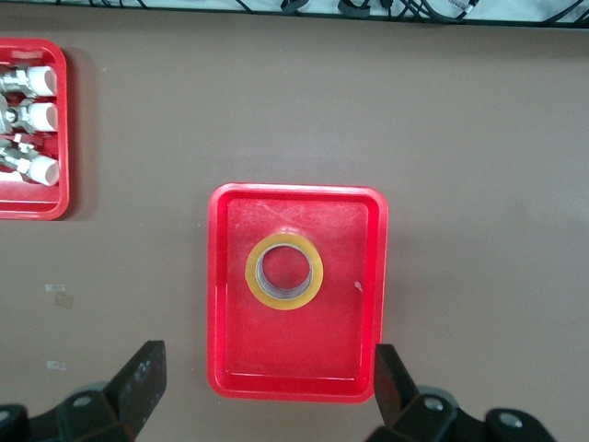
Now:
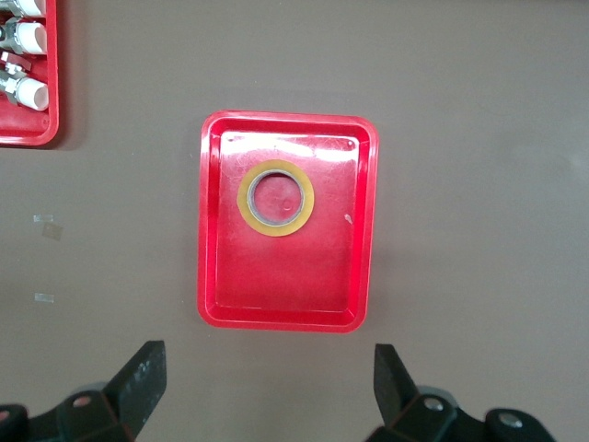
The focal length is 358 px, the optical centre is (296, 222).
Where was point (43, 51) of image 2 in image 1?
[54, 128]
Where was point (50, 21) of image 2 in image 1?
[60, 99]
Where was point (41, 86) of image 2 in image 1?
[53, 162]
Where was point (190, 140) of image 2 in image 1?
[198, 210]
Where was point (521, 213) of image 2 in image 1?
[538, 277]
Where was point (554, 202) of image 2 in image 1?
[573, 266]
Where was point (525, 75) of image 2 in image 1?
[539, 138]
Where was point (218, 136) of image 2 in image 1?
[226, 206]
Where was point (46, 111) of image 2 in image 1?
[57, 185]
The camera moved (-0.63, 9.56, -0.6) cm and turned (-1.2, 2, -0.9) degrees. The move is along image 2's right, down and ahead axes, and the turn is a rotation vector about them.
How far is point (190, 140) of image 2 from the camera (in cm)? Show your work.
Same point in image 1: (198, 210)
Lens distortion: small
Without the rotation = (198, 210) rotated by (1.2, -2, 0.9) degrees = (185, 201)
Shift in y = 201 - 140 = 61 px
Pixels from centre = 201 - 222 = -21 px
Depth = (focal length * move down - pixels from centre * move ahead) / shift = (358 * 9.56 - (-21) * (-0.6)) / 61 = (3422.48 - 12.6) / 61 = 3409.88 / 61 = 55.9 cm
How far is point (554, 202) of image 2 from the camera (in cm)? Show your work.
Same point in image 1: (573, 266)
Lens distortion: small
Without the rotation = (573, 266) rotated by (1.2, -2, 0.9) degrees = (552, 262)
Shift in y = 262 - 202 = 60 px
Pixels from centre = 262 - 222 = 40 px
Depth = (focal length * move down - pixels from centre * move ahead) / shift = (358 * 9.56 - 40 * (-0.6)) / 60 = (3422.48 - (-24)) / 60 = 3446.48 / 60 = 57.4 cm
